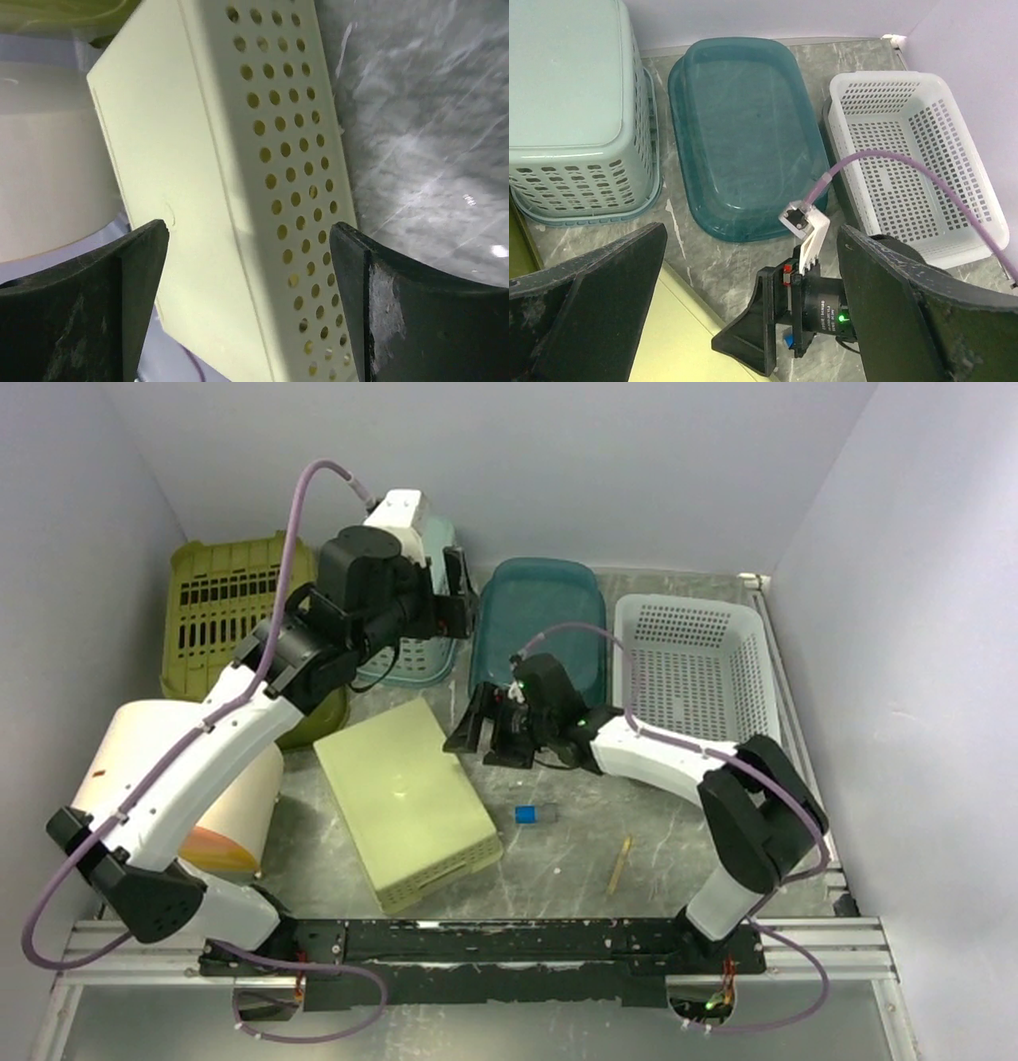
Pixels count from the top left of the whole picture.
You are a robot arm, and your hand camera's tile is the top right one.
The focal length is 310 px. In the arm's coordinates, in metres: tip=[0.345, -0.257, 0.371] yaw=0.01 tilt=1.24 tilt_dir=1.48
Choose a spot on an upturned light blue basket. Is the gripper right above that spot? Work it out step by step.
Upturned light blue basket: at (572, 119)
Spot straight below the gripper: (700, 285)
Gap right in the image: about -0.161 m
Gap up in the image: about 0.151 m
Image right, in the arm's axes = (cos(yaw), sin(yaw)) = (cos(0.01), sin(0.01)) = (1.000, 0.010)
Image up, in the arm's axes = (-sin(yaw), cos(yaw)) = (-0.010, 1.000)
Move = gap right * image right + gap up * image up = -0.161 * (1.000, 0.010) + 0.151 * (-0.010, 1.000) = (-0.163, 0.149) m
Goal = tip + move = (0.345, -0.257) + (-0.163, 0.149) = (0.182, -0.108) m
Distance to move = sqrt((-0.163)^2 + 0.149^2) = 0.221 m
Lined up (within 0.02 m)? 0.221 >= 0.02, so no
